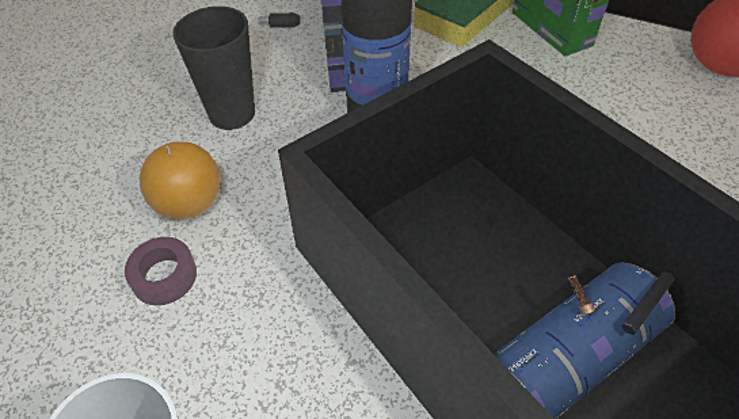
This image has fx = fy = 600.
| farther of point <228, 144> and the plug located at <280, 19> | The plug located at <280, 19> |
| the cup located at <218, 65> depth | 20.7 in |
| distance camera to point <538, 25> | 26.7 in |
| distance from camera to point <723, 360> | 17.4 in |
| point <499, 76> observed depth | 18.9 in |
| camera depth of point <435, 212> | 20.8 in |
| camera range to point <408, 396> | 17.0 in |
